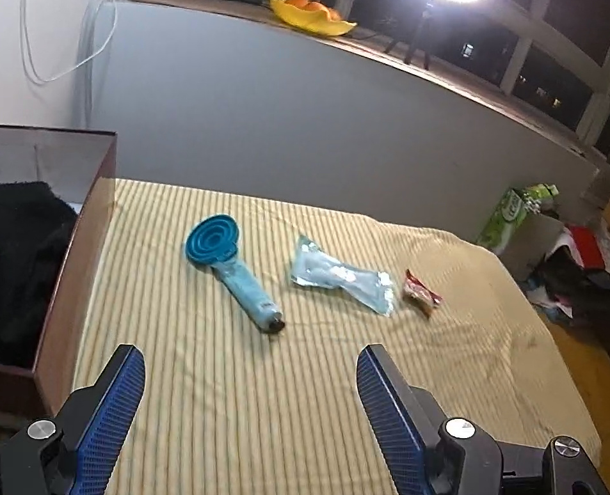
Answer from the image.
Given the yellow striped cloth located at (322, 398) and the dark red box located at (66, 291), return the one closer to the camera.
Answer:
the dark red box
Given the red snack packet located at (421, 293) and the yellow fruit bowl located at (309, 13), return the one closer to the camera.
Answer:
the red snack packet
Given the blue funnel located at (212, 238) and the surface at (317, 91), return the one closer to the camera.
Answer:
the blue funnel located at (212, 238)
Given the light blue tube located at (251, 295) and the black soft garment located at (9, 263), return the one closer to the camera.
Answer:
the black soft garment
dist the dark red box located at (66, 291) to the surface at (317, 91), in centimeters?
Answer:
around 70.2 centimeters
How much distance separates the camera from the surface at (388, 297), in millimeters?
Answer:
around 465 millimeters
